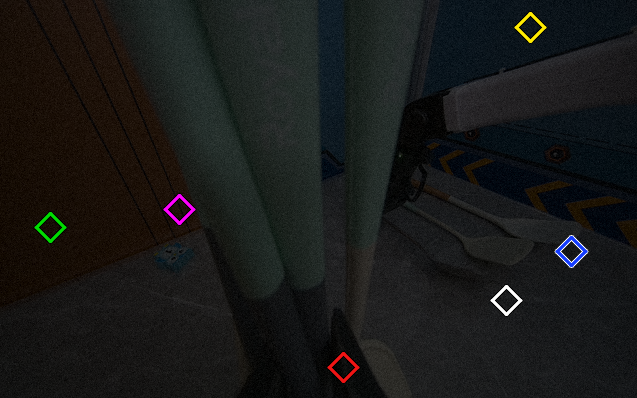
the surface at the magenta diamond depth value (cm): 53
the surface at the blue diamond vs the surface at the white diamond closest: surface at the white diamond
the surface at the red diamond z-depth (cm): 7
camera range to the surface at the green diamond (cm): 41
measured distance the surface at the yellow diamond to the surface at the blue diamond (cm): 48
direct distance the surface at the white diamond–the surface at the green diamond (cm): 80
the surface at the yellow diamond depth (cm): 52
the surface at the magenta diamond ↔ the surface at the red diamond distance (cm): 57
